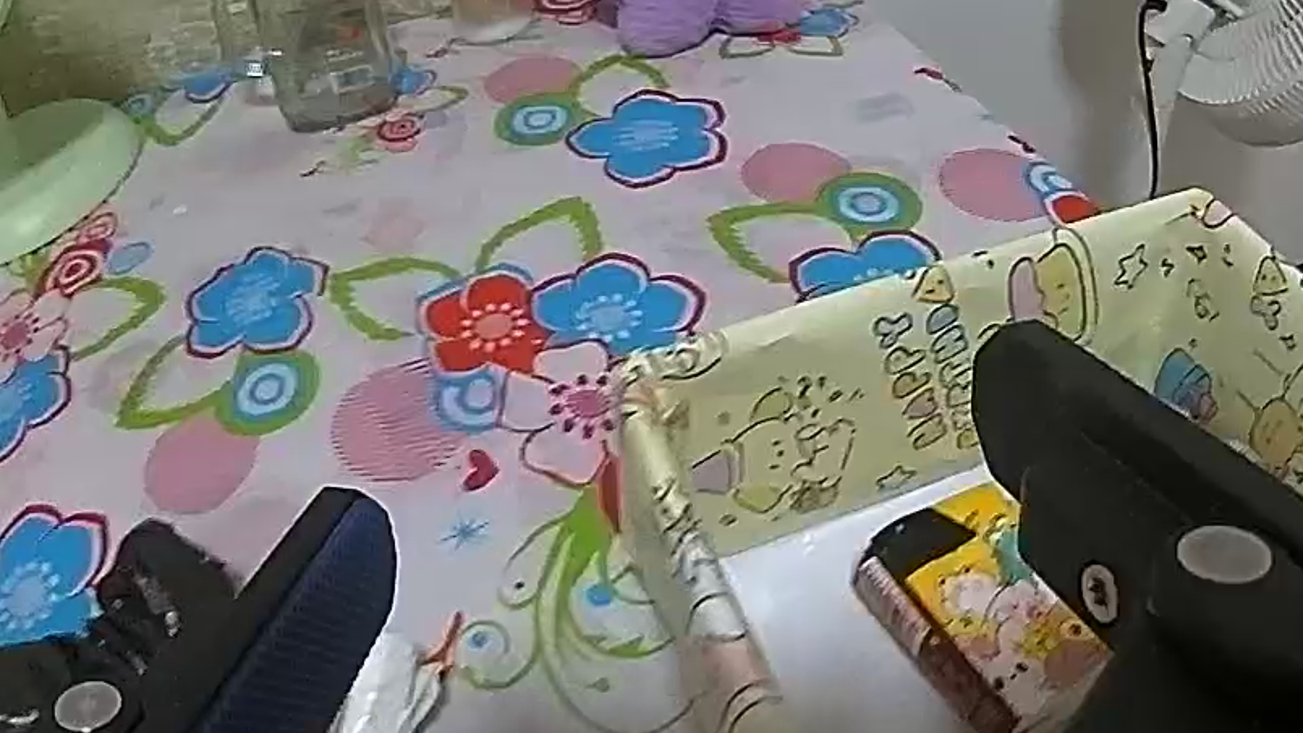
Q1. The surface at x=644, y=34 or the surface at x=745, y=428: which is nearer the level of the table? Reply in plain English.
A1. Of the surface at x=644, y=34 and the surface at x=745, y=428, the surface at x=644, y=34 is lower.

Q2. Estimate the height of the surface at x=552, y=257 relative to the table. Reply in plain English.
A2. Relative to the table, the height of the surface at x=552, y=257 is 0.000 meters.

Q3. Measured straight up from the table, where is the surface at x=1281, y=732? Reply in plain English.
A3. Relative to the table, the height of the surface at x=1281, y=732 is 0.217 meters.

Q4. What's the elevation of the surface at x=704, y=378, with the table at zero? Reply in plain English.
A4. Relative to the table, the height of the surface at x=704, y=378 is 0.092 meters.

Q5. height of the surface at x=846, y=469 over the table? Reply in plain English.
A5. The surface at x=846, y=469 is 0.041 meters above the table.

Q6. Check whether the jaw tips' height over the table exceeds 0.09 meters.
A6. Yep.

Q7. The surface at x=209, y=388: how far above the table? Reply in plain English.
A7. Measured up from the table, the surface at x=209, y=388 is at 0.000 meters.

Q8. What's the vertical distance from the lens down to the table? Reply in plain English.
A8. The lens's height over the table is 0.273 meters.

